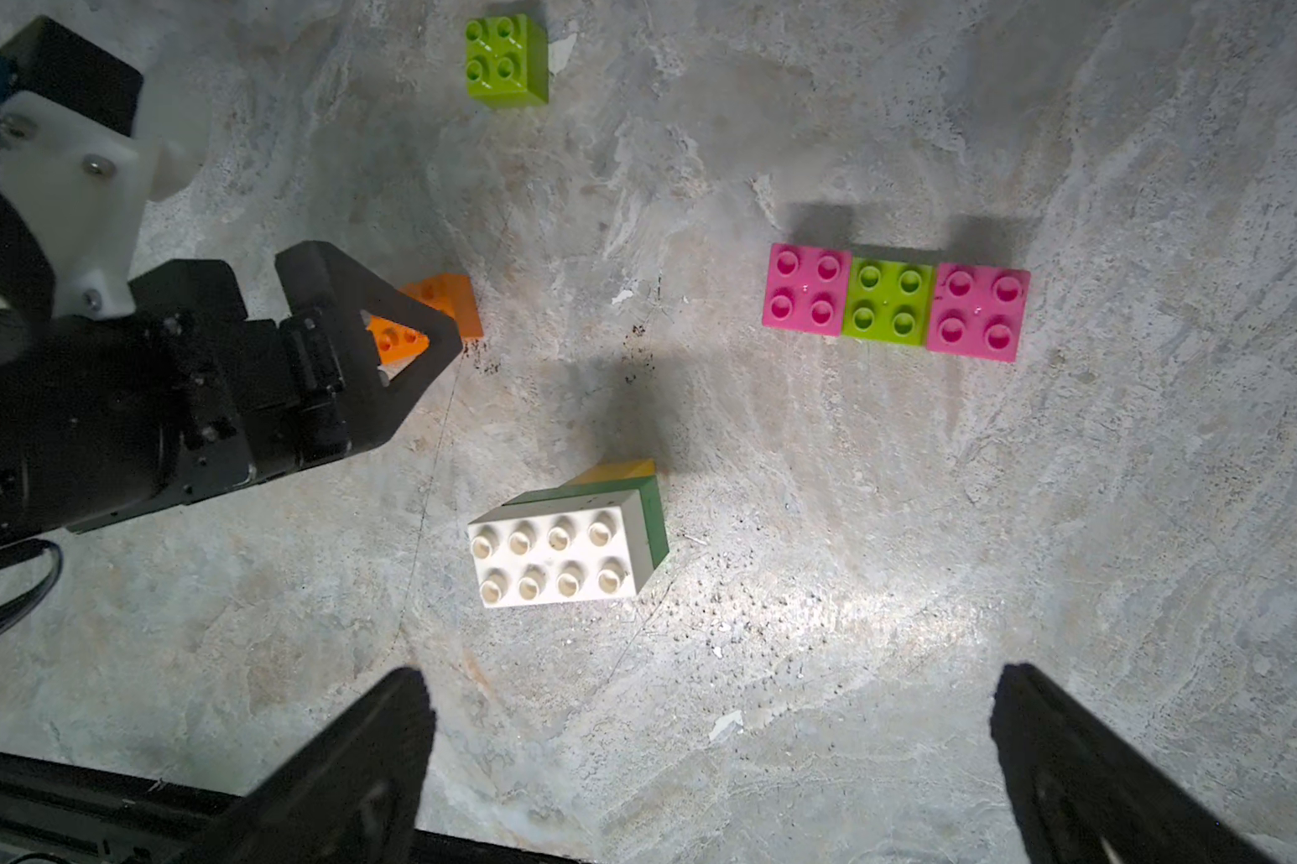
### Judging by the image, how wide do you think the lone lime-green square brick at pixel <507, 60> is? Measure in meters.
0.037 m or so.

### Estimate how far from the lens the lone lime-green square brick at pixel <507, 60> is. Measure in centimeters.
I'd estimate 25.4 cm.

